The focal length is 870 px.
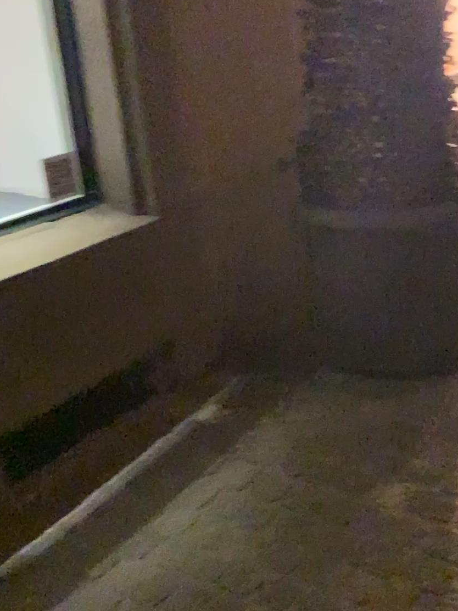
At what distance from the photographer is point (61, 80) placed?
2.42 metres

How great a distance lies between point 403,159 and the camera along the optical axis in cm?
245

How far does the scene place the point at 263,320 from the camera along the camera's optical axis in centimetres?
298

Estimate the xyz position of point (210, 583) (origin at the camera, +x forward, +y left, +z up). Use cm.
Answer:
(188, 4, -61)

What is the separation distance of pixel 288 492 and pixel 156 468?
0.38m

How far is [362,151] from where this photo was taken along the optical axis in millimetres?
2482

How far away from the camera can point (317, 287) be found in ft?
8.75

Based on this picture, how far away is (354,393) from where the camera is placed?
255 cm

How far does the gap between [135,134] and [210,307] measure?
0.63 meters

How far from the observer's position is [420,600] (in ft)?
5.79

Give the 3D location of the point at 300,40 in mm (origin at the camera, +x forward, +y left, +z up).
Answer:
(2813, -229, 842)

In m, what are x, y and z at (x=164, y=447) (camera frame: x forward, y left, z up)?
(2.40, 0.18, -0.39)

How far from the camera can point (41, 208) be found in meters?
2.51

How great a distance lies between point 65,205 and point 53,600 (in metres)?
1.12

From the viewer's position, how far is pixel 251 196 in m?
2.88
